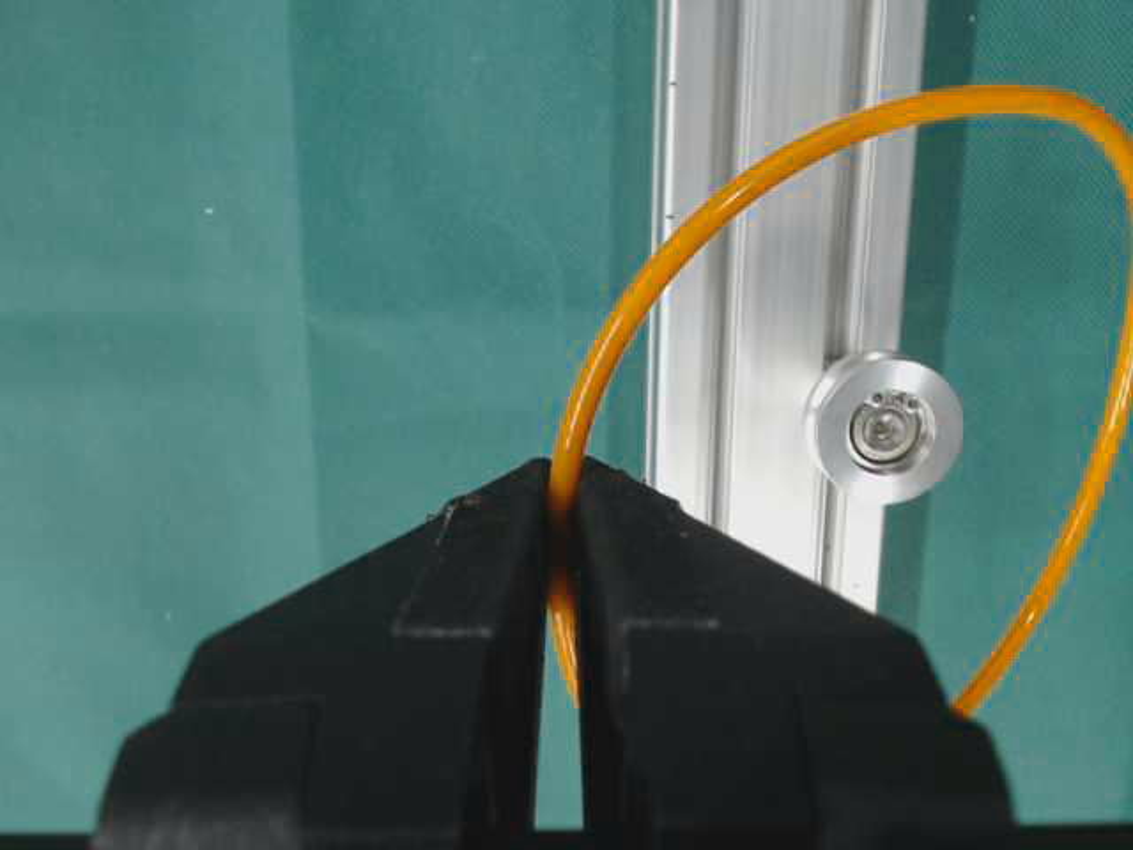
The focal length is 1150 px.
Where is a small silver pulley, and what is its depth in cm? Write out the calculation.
Pixel: (882, 415)
Edge pixels: (806, 428), (962, 428)
Size in pixels = 962 - 806 = 156 px
Physical size ≈ 3.3 cm
Depth = focal length × physical size / size in pixels = 1150 × 3.3 / 156 = 24.3 cm
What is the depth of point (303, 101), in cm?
28.8
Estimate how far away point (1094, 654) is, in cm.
34.9
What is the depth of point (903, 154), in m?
0.27
